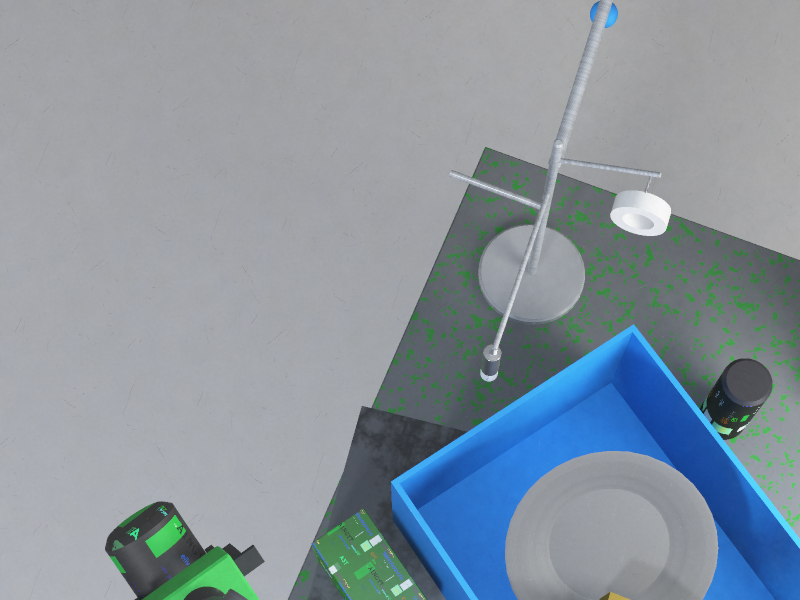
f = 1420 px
[request] Estimate the distance between the camera and the spot at pixel (463,587). (Unit: m)
[reply] 1.37 m
[request] In this picture, how far from the camera is the battery at pixel (490,363)? (Unit: m)
[reply] 1.44 m
[request] Pick the nearer of the plate at pixel (612,532) and the spot at pixel (196,524).
[reply] the plate at pixel (612,532)
[request] Estimate the distance between the camera and the can at pixel (737,396). (Unit: m)
[reply] 1.48 m
[request] does the spot at pixel (361,516) sit further than 0.7 m away from the lens
True or false?
[reply] true
[request] Let me know the depth of the spot at pixel (612,405). (Unit: m)
[reply] 1.61 m
[request] Say the depth of the spot at pixel (497,25). (Unit: m)
[reply] 2.63 m
